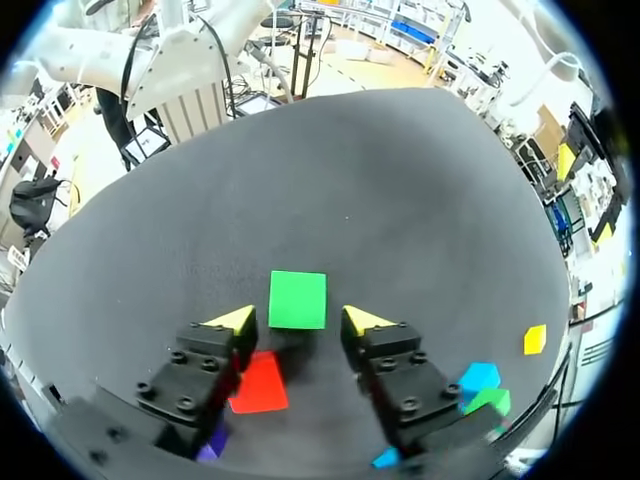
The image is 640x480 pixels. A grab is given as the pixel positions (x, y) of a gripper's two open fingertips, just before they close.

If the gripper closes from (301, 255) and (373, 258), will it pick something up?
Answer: No

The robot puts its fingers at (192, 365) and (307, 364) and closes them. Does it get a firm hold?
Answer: No

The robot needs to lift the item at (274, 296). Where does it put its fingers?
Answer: [[253, 300], [334, 303]]

